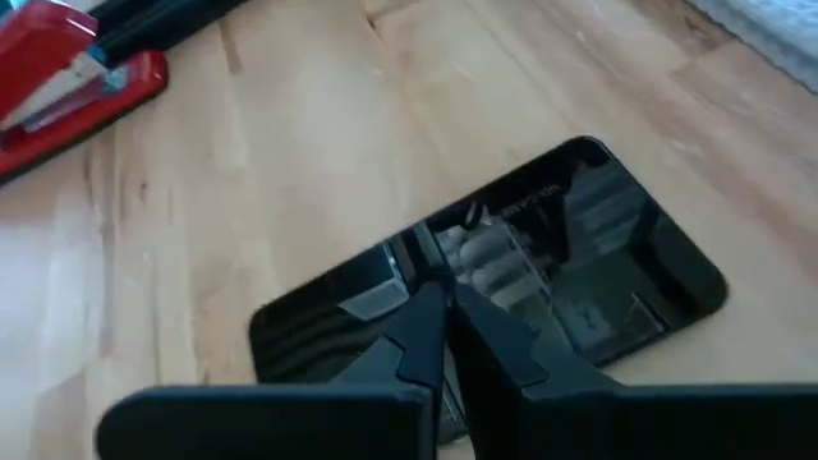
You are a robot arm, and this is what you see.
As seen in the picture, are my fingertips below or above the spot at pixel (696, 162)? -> Below
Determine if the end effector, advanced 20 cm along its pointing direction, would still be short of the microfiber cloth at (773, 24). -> No
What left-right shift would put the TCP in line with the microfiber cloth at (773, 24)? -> Right by 127 mm
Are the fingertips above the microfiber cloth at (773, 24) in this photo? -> No
